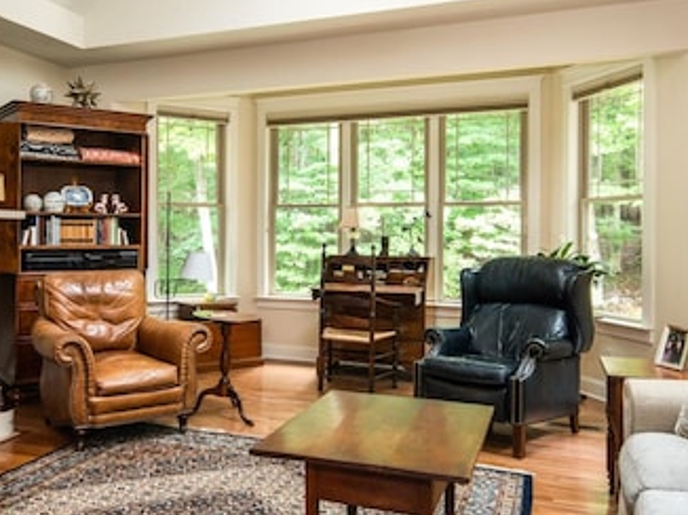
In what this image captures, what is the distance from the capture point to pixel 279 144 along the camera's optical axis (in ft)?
21.9

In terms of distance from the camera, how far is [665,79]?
15.7ft

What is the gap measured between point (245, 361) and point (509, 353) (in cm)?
242

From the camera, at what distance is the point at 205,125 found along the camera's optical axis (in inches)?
253

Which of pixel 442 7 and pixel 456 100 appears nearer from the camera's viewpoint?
pixel 442 7

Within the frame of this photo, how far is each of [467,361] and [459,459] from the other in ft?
7.15

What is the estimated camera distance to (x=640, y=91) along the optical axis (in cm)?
510

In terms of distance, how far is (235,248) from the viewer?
6.55 meters

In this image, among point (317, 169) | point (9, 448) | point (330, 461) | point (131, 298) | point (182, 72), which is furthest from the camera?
point (317, 169)

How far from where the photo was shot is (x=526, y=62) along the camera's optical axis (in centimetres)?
475

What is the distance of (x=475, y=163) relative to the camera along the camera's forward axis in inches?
246

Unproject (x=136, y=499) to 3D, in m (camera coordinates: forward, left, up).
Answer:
(3.05, 0.90, -1.04)

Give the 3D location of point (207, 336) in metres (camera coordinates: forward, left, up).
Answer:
(4.12, 0.80, -0.46)

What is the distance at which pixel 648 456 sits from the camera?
251cm

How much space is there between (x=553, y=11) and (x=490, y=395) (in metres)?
2.42

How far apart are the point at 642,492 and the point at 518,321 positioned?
245 centimetres

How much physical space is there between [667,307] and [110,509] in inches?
141

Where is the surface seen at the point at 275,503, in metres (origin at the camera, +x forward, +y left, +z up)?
(3.08, 0.30, -1.03)

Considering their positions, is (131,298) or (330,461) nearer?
(330,461)

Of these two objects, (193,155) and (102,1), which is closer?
(102,1)

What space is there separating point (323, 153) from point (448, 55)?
1.96m

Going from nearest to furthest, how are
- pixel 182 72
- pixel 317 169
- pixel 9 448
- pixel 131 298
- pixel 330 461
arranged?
1. pixel 330 461
2. pixel 9 448
3. pixel 131 298
4. pixel 182 72
5. pixel 317 169

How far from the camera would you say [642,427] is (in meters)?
2.94
